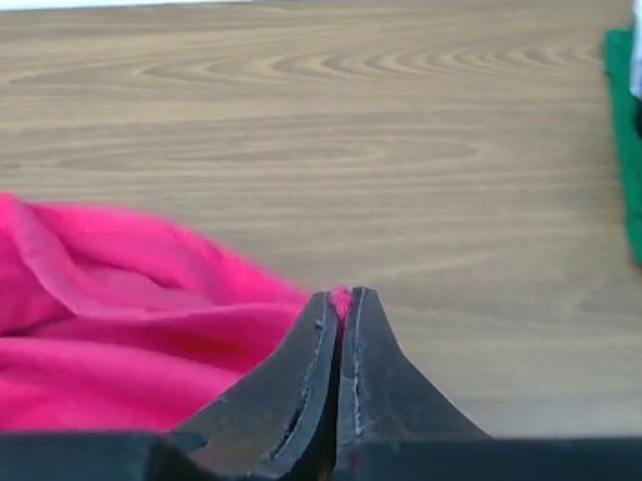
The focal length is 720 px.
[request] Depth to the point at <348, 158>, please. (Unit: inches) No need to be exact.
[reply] 18 inches
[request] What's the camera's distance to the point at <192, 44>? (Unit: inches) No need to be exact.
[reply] 20 inches
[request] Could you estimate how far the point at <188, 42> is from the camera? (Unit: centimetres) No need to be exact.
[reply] 51 centimetres
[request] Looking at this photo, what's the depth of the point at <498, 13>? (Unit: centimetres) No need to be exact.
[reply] 49 centimetres
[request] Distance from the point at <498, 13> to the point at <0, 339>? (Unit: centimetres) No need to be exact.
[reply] 37 centimetres
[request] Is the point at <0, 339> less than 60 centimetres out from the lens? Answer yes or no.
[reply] Yes
